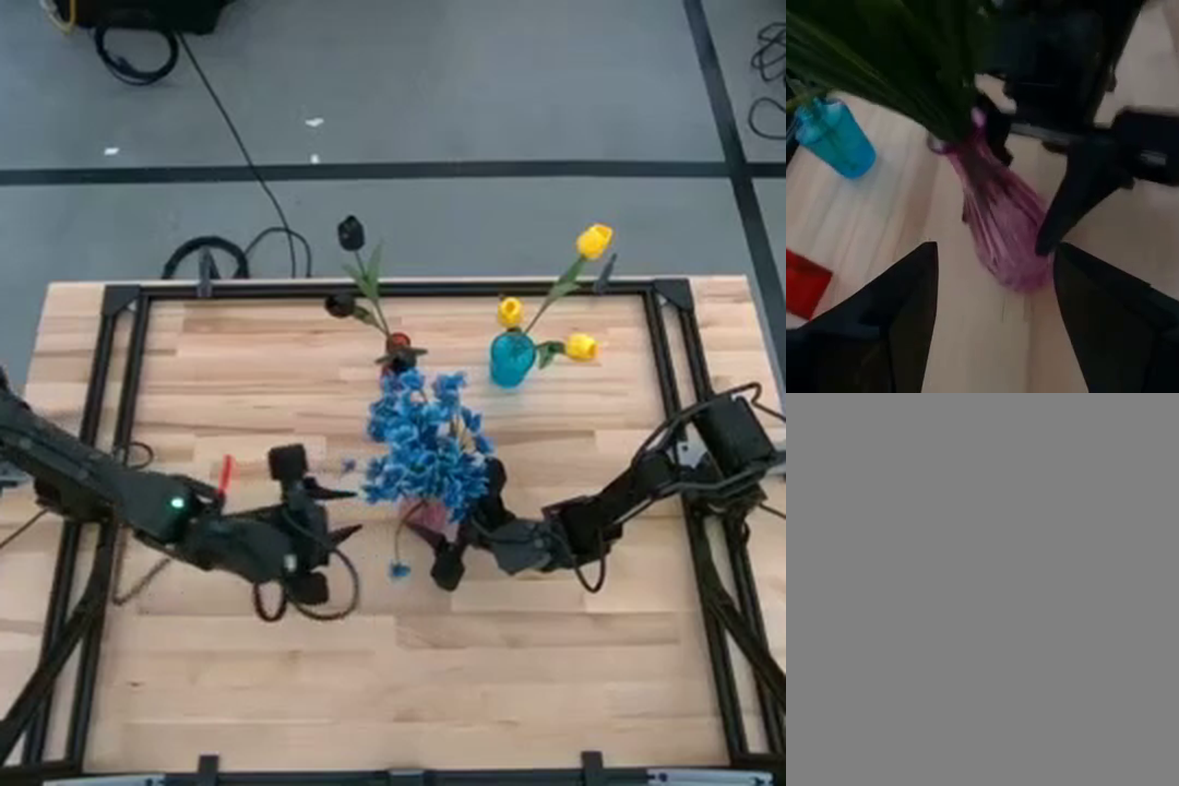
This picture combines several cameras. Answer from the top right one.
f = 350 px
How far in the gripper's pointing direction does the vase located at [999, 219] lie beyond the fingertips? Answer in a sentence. Projected onto the approach axis, the distance from the fingertips to the vase located at [999, 219] comes to 0.107 m.
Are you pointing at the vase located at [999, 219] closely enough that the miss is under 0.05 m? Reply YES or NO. YES
